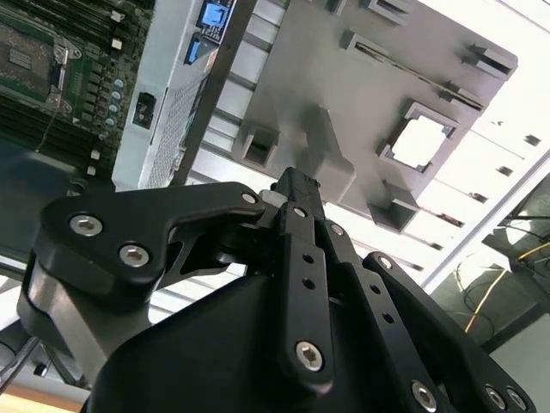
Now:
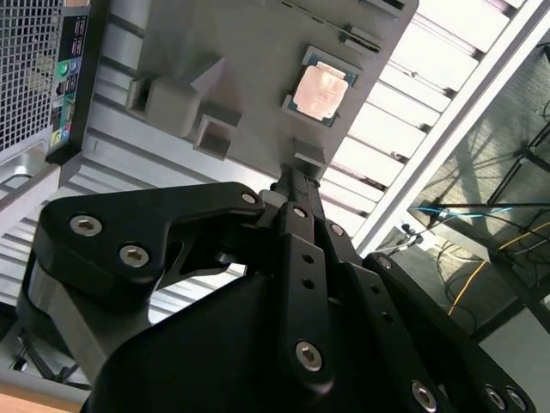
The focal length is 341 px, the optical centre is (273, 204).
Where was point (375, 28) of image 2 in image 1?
[474, 87]
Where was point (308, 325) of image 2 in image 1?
on the gripper
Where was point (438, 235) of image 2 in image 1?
hidden
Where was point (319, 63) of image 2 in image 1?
[420, 117]
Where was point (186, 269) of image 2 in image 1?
on the gripper
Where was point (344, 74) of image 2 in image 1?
[442, 127]
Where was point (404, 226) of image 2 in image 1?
hidden
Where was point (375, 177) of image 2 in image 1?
[452, 214]
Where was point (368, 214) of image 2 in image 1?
[441, 247]
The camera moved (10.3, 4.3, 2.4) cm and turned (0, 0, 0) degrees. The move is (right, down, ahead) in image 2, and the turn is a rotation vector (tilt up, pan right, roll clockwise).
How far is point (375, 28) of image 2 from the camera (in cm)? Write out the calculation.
Same point in image 1: (474, 87)
Lens distortion: small
With the camera's turn undone = (474, 87) rotated by (0, 0, 0) degrees = (474, 87)
Parallax in x = 474 - 375 = 99 px
Pixels from centre = 474 - 273 = 201 px
Depth = (focal length · move right - pixels from centre · move ahead) / parallax = (341 · 10.3 - 201 · 2.4) / 99 = (3512.3 - 482.4) / 99 = 3029.9 / 99 = 30.6 cm
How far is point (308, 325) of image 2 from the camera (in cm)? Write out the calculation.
Same point in image 1: it moves with the camera, so can't triangulate
Estimated depth ≈ 7.0 cm
